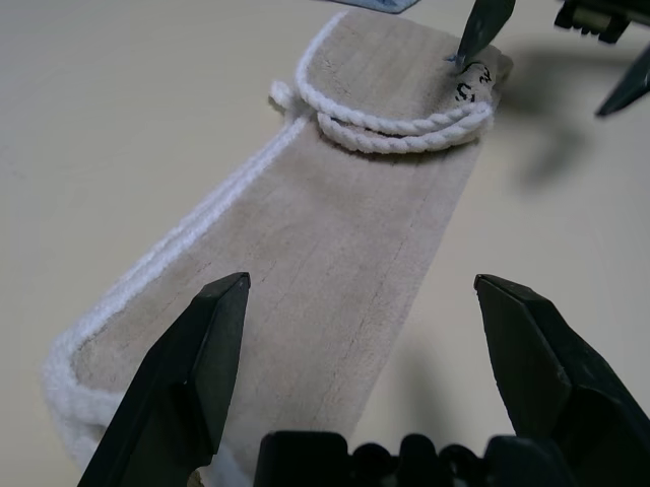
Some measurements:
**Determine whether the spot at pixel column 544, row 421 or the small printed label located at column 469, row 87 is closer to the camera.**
The spot at pixel column 544, row 421.

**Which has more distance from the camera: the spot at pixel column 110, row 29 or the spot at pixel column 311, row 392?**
The spot at pixel column 110, row 29.

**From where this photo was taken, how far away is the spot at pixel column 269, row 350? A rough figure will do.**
7 in.

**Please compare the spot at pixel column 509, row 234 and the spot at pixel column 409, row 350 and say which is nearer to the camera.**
The spot at pixel column 409, row 350.

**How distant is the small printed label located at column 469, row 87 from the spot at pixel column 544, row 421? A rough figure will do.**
9 in.

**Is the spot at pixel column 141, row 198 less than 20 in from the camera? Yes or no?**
Yes.

